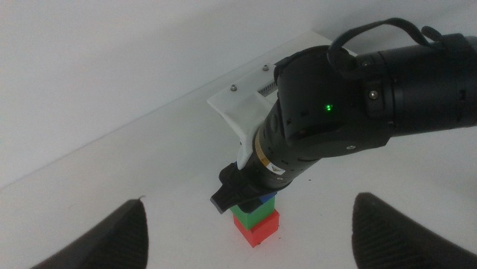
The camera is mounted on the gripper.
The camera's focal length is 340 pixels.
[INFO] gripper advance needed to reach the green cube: 283 millimetres
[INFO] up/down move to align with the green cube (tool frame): Down 206 millimetres
